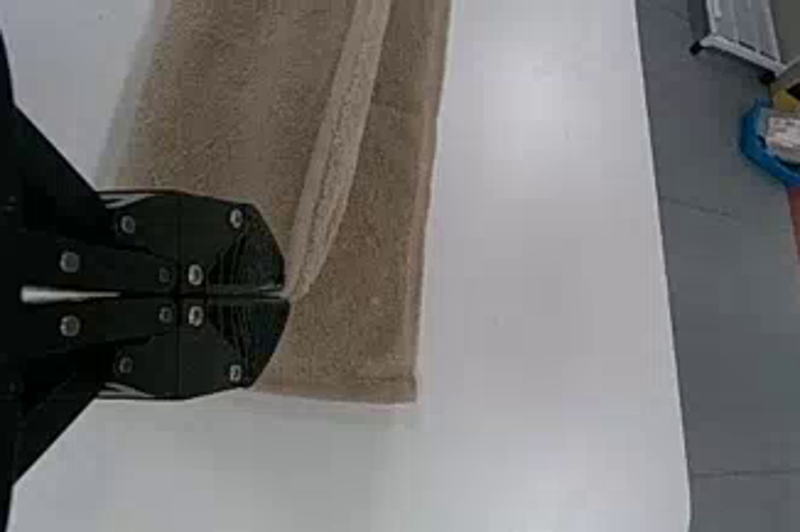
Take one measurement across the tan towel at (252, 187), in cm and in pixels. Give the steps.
Physical size ≈ 16.8 cm
Edges: (121, 176), (427, 203)
Apparent size = √((427 − 121)² + (203 − 176)²) = 307 px
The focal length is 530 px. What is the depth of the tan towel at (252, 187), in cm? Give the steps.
Distance = focal length × physical size / apparent size = 530 × 16.8 / 307 = 29.0 cm
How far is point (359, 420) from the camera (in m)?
0.297
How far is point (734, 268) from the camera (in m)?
1.741
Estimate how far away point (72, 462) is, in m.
0.237
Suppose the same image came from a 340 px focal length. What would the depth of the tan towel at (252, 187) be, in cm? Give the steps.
Distance = focal length × physical size / apparent size = 340 × 16.8 / 307 = 18.6 cm
